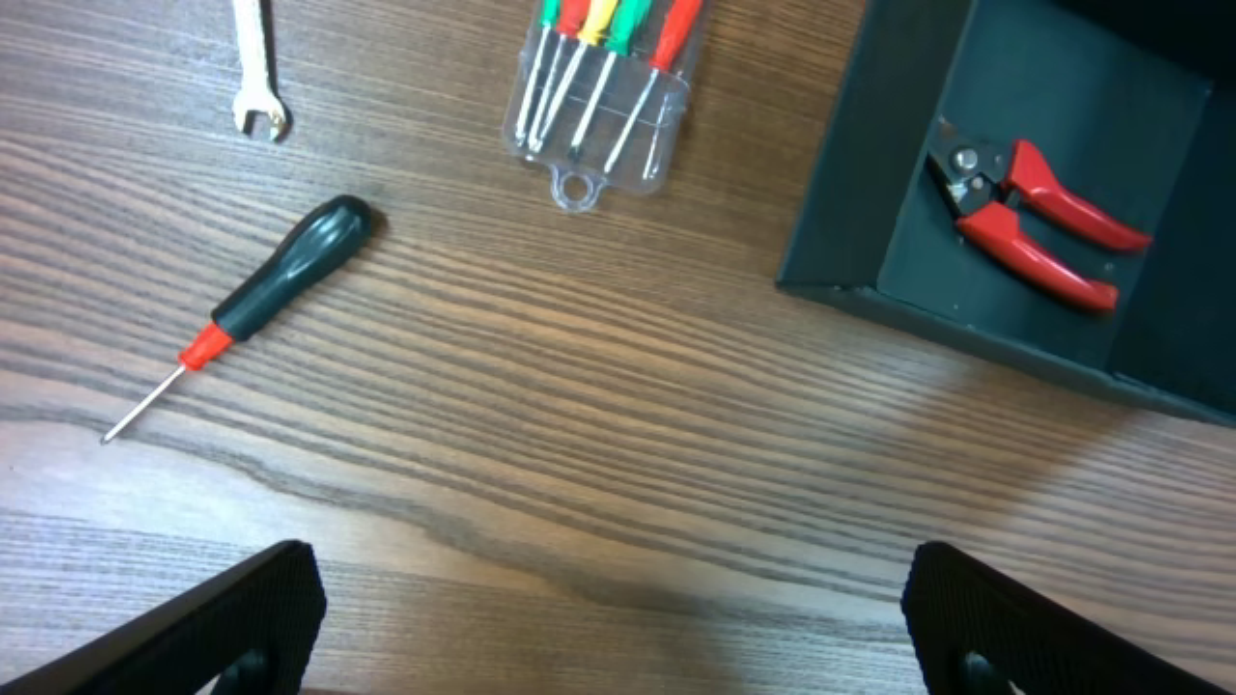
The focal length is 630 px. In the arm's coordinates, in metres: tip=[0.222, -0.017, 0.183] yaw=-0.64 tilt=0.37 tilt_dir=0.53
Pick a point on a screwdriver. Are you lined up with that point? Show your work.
Screwdriver: pixel (329, 234)
Going straight down, the gripper lands at: (551, 374)
Gap right in the picture ≈ -0.090 m
Gap up in the picture ≈ 0.062 m
Picture right, in the arm's axes = (cos(yaw), sin(yaw)) = (cos(-0.64), sin(-0.64)) = (0.802, -0.597)
Picture up, in the arm's axes = (-sin(yaw), cos(yaw)) = (0.597, 0.802)
Move = gap right * picture right + gap up * picture up = -0.090 * (0.802, -0.597) + 0.062 * (0.597, 0.802) = (-0.035, 0.103) m
Target = tip + move = (0.222, -0.017) + (-0.035, 0.103) = (0.187, 0.086) m
Distance to move = sqrt((-0.035)^2 + 0.103^2) = 0.109 m
Lined up (within 0.02 m)? 0.109 >= 0.02, so no
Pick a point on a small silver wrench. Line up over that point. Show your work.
Small silver wrench: pixel (255, 99)
Going straight down, the gripper lands at: (551, 374)
Gap right in the picture ≈ -0.120 m
Gap up in the picture ≈ 0.116 m
Picture right, in the arm's axes = (cos(yaw), sin(yaw)) = (cos(-0.64), sin(-0.64)) = (0.802, -0.597)
Picture up, in the arm's axes = (-sin(yaw), cos(yaw)) = (0.597, 0.802)
Move = gap right * picture right + gap up * picture up = -0.120 * (0.802, -0.597) + 0.116 * (0.597, 0.802) = (-0.027, 0.165) m
Target = tip + move = (0.222, -0.017) + (-0.027, 0.165) = (0.195, 0.148) m
Distance to move = sqrt((-0.027)^2 + 0.165^2) = 0.167 m
Already lined up (within 0.02 m)? 0.167 >= 0.02, so no
